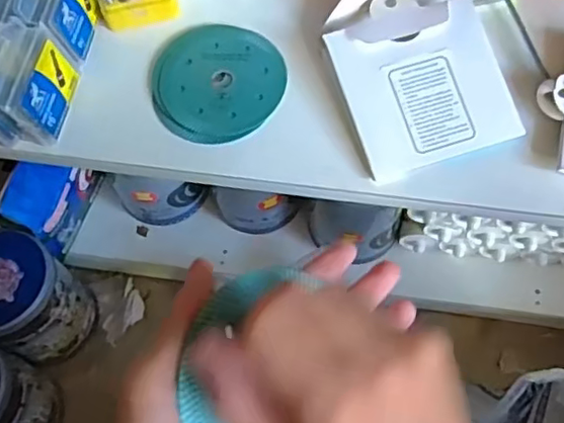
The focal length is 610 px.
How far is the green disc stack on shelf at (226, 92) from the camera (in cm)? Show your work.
Edge pixels: (148, 84), (286, 84)
Physical size ~ 11.5 cm
Size in pixels = 286 - 148 = 138 px
Distance from the camera = focal length * physical size / size in pixels = 610 * 11.5 / 138 = 50.8 cm
